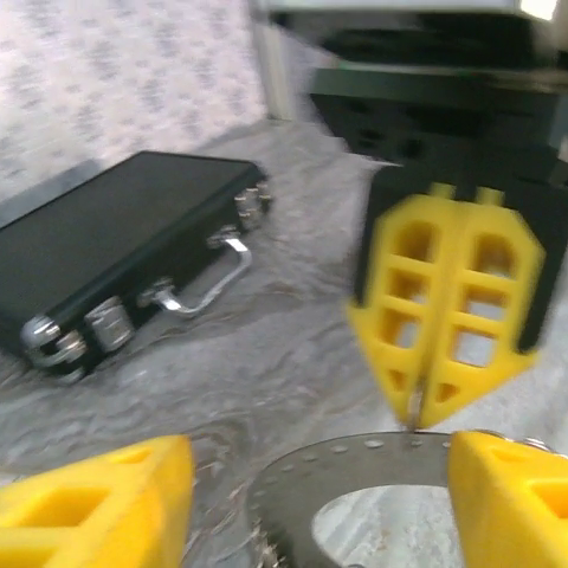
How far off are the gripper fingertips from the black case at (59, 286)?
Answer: 0.34 meters.
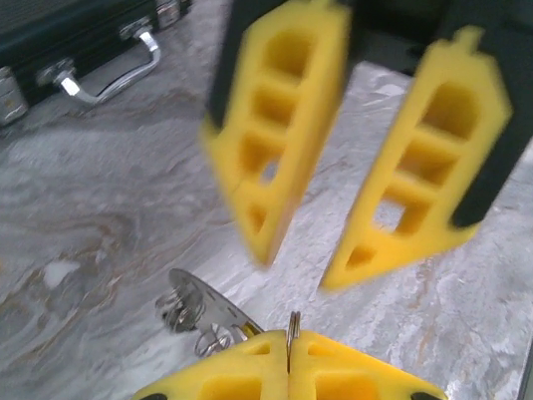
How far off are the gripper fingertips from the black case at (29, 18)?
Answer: 0.35 meters.
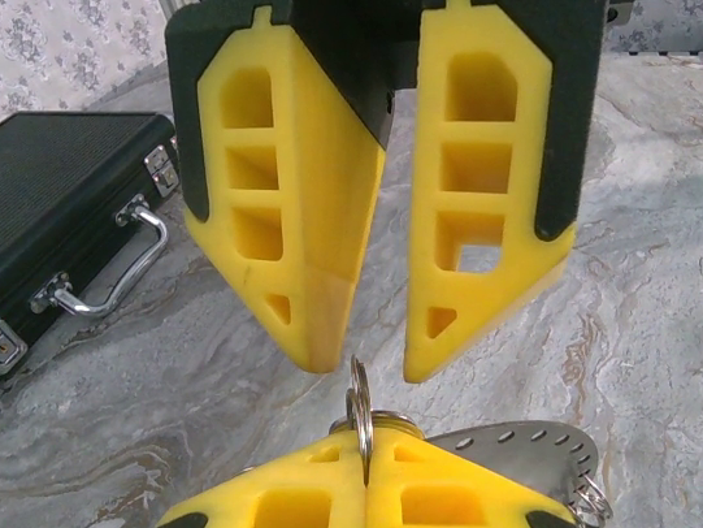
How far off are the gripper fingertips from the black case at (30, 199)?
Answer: 0.39 meters.
